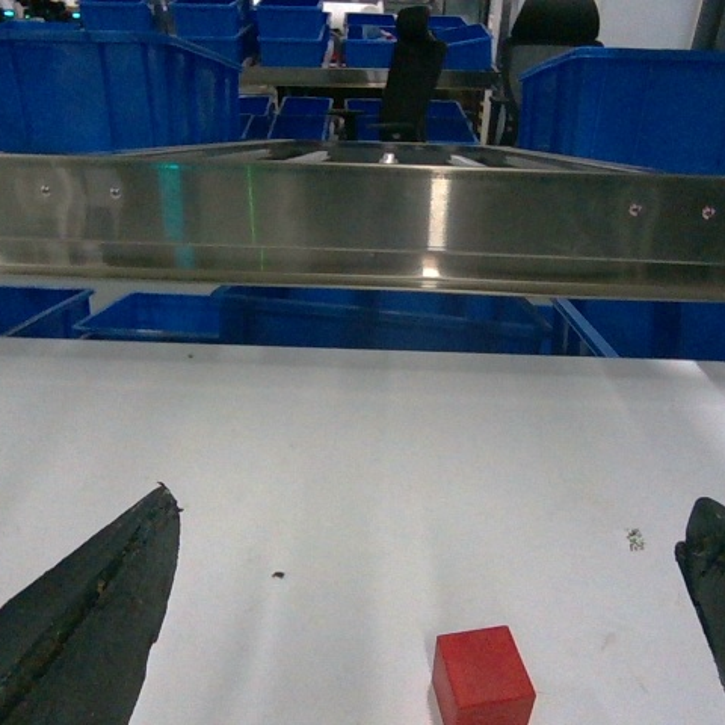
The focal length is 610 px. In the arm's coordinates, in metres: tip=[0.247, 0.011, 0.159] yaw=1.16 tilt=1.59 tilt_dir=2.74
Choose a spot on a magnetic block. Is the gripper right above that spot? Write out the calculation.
Magnetic block: at (482, 675)
Where the gripper would land: below the picture
Offset right in the picture ≈ 0.037 m
Offset up in the picture ≈ 0.086 m
Picture right, in the arm's axes = (cos(yaw), sin(yaw)) = (cos(1.16), sin(1.16)) = (0.399, 0.917)
Picture up, in the arm's axes = (-sin(yaw), cos(yaw)) = (-0.917, 0.399)
Move = offset right × picture right + offset up × picture up = 0.037 × (0.399, 0.917) + 0.086 × (-0.917, 0.399) = (-0.064, 0.068) m
Target = tip + move = (0.247, 0.011) + (-0.064, 0.068) = (0.183, 0.079) m
Length of the move = √((-0.064)² + 0.068²) = 0.093 m
Lined up (within 0.02 m)? 0.093 ≥ 0.02, so no
